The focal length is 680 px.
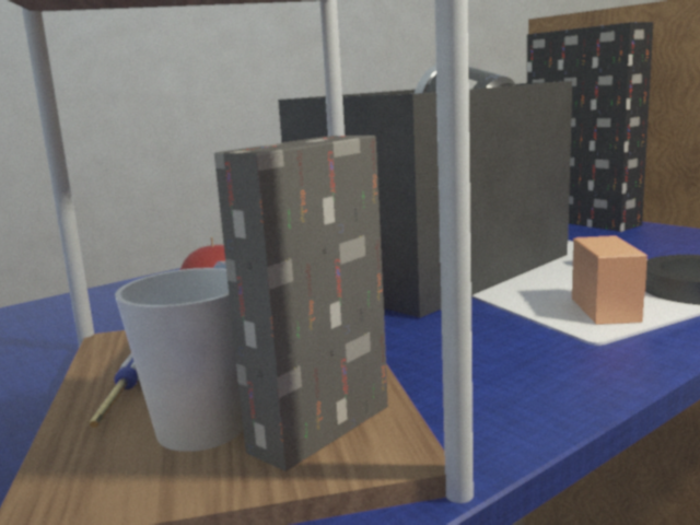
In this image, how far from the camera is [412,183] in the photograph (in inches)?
25.66

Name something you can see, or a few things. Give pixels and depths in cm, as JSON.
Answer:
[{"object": "cup", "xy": [185, 356], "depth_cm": 40.6}, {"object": "block", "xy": [608, 280], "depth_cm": 62.6}]

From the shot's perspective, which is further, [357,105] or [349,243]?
[357,105]

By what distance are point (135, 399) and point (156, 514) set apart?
15.6cm

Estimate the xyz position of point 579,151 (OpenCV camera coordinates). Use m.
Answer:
(0.349, -0.169, 1.034)

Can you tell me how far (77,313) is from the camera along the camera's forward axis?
642 mm

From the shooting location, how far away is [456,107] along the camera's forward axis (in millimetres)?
331

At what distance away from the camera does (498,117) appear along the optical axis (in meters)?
0.730

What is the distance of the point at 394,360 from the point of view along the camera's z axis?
1.938 ft

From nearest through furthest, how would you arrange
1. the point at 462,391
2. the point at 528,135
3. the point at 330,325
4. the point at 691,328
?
the point at 462,391 → the point at 330,325 → the point at 691,328 → the point at 528,135

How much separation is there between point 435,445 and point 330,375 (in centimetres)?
7.9

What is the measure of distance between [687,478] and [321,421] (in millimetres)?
1108

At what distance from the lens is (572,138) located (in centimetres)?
103.9

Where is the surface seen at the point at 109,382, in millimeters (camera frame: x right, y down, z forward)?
(-193, 96, 543)

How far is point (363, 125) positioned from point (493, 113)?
14.7 centimetres

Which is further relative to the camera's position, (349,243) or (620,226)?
(620,226)

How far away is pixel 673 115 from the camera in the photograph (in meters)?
1.152

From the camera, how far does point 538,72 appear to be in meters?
1.066
